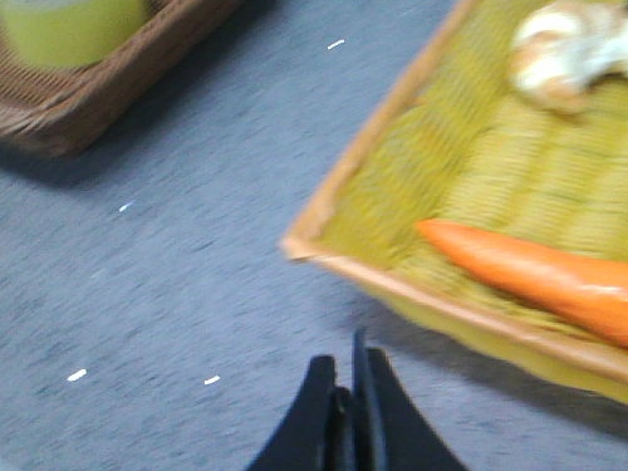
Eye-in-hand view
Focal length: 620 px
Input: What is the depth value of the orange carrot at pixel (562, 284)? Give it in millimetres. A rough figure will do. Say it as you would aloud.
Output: two hundred ninety-seven millimetres
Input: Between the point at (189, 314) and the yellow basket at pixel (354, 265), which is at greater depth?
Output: the point at (189, 314)
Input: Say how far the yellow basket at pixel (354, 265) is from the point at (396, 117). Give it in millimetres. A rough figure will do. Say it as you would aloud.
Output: one hundred twenty-six millimetres
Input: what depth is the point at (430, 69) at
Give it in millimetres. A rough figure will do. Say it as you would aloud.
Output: three hundred ninety millimetres
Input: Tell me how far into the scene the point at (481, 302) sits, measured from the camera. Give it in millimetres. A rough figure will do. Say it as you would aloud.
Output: three hundred twenty-six millimetres
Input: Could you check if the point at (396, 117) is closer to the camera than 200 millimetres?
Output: no
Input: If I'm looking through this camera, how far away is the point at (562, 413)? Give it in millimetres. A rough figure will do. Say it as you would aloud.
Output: three hundred millimetres
